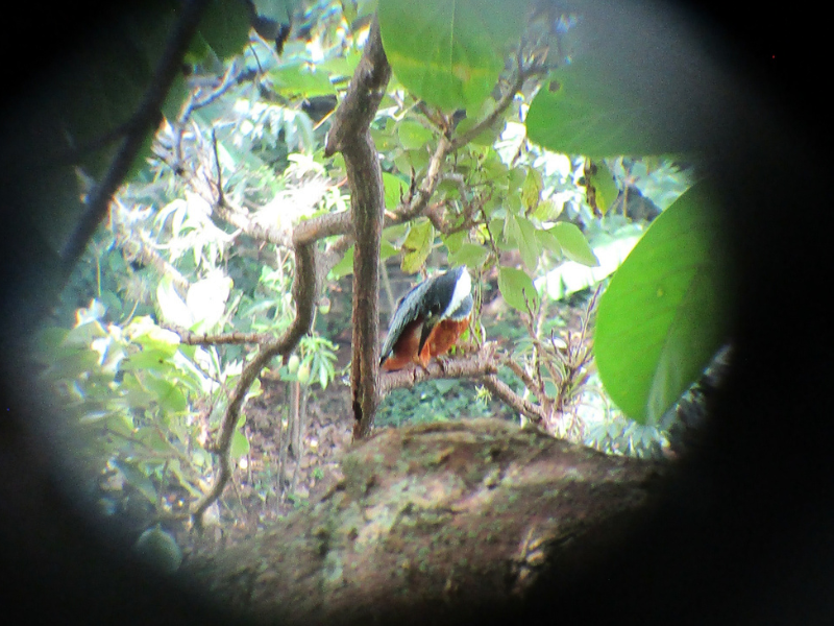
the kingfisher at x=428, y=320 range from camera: 1.33 meters
